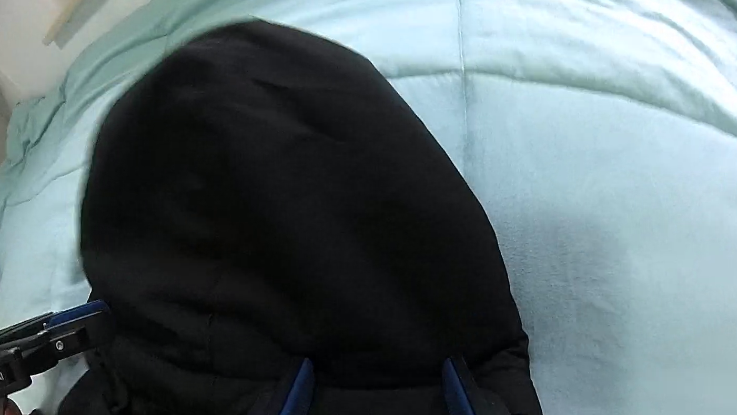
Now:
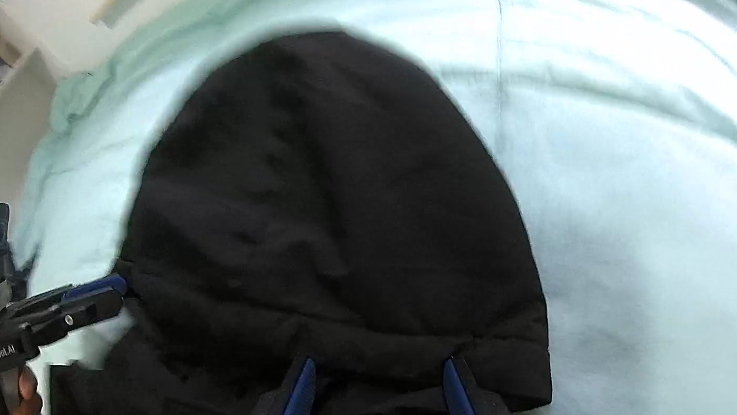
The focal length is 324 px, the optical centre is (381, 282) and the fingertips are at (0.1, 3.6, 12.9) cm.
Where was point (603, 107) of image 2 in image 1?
[581, 98]
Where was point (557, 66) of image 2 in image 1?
[528, 57]
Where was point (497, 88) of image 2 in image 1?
[461, 84]
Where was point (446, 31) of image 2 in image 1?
[399, 24]
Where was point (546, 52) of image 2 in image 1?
[514, 43]
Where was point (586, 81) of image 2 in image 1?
[561, 72]
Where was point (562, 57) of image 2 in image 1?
[532, 47]
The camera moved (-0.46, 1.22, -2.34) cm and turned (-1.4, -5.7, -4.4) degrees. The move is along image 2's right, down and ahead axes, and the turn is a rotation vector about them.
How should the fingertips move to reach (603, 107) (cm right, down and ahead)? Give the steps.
Match in image 1: (581, 98)
Lens distortion: too large to triangulate
Estimated depth: about 13.4 cm
Right of the camera: about 12.8 cm
Down from the camera: about -10.1 cm
From the fingertips = (right, down, depth) - fingertips = (12.8, -10.1, 13.4) - (0.1, 3.6, 12.9) = (12.7, -13.7, 0.5) cm
Would closing now pinch that exact spot? no
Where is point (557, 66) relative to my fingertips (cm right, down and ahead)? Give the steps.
Match in image 1: (528, 57)
Lens distortion: too large to triangulate
Estimated depth: about 15.1 cm
Right of the camera: about 11.3 cm
Down from the camera: about -13.9 cm
From the fingertips = (right, down, depth) - fingertips = (11.3, -13.9, 15.1) - (0.1, 3.6, 12.9) = (11.2, -17.5, 2.2) cm
Would closing now pinch that exact spot? no
